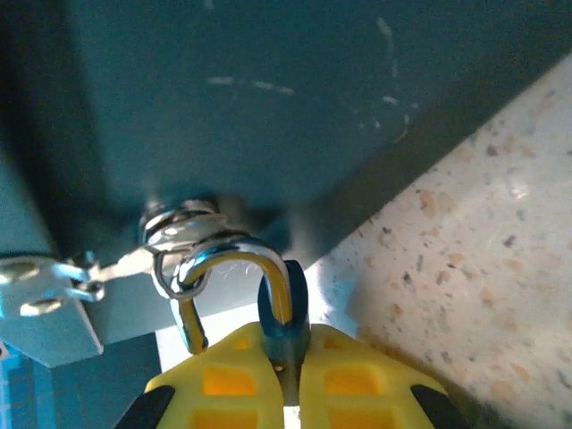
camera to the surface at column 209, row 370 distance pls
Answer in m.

0.071

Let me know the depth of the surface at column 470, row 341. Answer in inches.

2.4

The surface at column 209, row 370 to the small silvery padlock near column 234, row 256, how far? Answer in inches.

1.1

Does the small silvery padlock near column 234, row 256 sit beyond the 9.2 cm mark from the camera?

No

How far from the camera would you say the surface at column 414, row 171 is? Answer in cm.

6.5

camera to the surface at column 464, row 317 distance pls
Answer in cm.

6.1

